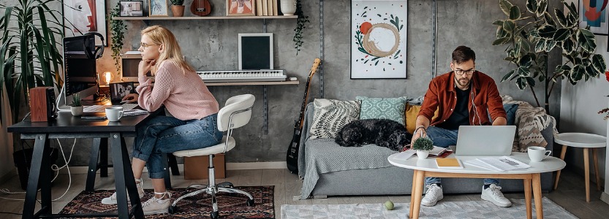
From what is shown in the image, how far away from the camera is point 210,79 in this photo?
5043 mm

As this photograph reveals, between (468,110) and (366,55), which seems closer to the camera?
(468,110)

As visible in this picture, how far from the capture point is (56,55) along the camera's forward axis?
15.5 feet

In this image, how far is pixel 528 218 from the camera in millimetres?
3715

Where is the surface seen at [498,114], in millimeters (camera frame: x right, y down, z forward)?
(1261, 31, 4262)

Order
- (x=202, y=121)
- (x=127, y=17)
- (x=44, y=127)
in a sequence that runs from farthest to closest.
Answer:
(x=127, y=17)
(x=202, y=121)
(x=44, y=127)

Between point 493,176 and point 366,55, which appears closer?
point 493,176

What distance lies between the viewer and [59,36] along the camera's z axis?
5270 millimetres

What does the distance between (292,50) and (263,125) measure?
68 cm

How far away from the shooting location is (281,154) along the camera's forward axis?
5559mm

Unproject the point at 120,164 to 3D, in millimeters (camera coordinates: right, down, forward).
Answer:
(-1004, 301, 3582)

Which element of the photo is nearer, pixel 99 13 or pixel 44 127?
pixel 44 127

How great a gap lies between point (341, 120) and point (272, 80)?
0.62 m

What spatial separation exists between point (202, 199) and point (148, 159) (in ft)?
1.99

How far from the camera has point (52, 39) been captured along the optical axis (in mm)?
4586

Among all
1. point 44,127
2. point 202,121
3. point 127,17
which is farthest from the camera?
point 127,17

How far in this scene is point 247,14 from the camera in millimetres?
5098

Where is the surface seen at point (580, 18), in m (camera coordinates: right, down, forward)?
(2.14, -0.71, 5.10)

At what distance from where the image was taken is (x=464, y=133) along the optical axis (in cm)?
358

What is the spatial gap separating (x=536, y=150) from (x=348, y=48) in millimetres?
2138

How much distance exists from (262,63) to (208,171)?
4.39 feet

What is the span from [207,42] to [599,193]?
3157mm

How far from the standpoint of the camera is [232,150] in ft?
18.1
